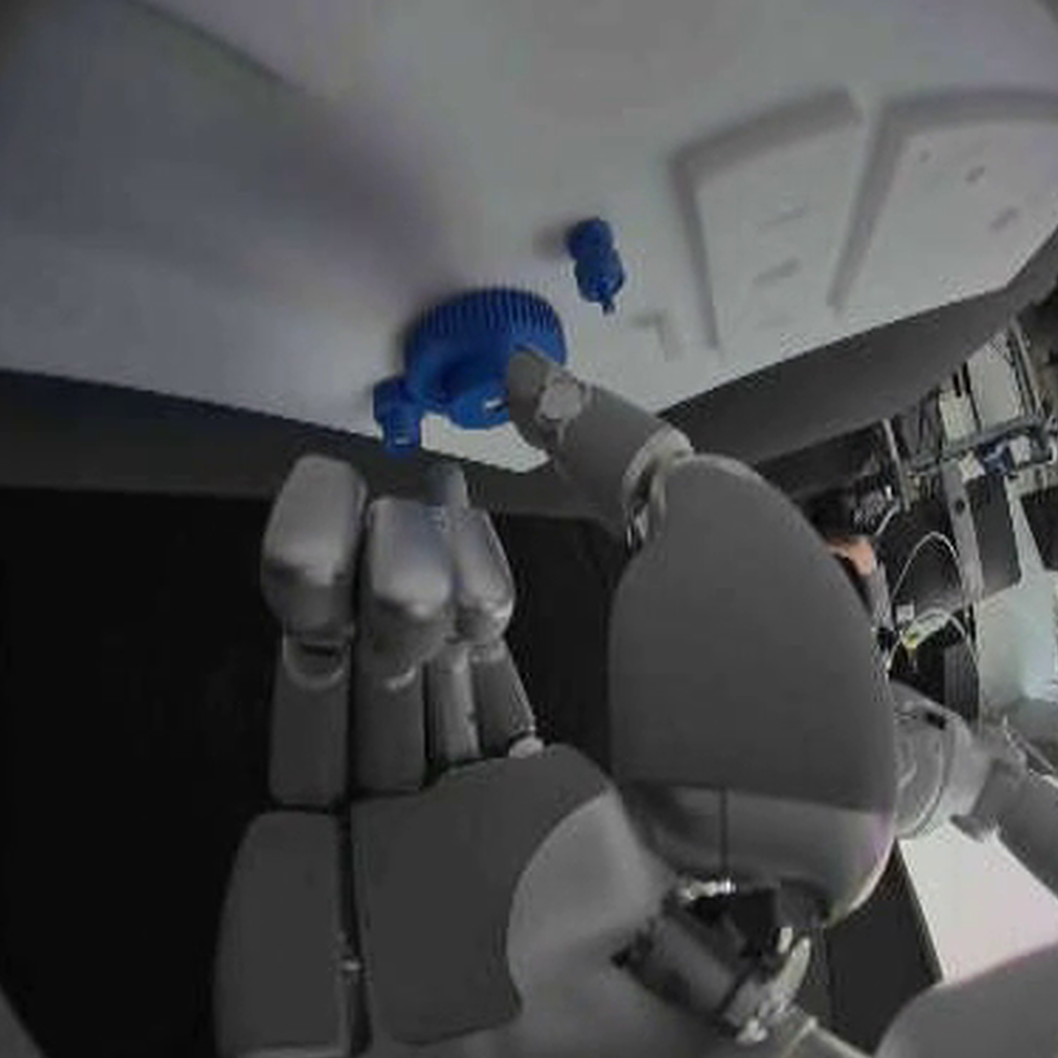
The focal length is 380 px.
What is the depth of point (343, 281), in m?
0.09
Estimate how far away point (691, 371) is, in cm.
19.8
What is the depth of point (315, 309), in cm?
9.3
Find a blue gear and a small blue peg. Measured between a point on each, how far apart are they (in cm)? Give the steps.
Blue gear: pixel (465, 355), depth ≈ 11.8 cm
Small blue peg: pixel (598, 264), depth ≈ 9.1 cm
Offset in the image plane ≈ 4.1 cm
Depth offset = 11.8 - 9.1 = 2.7 cm
Distance = √(offset in the image plane² + depth offset²) = √(4.1² + 2.7²) = 4.9 cm
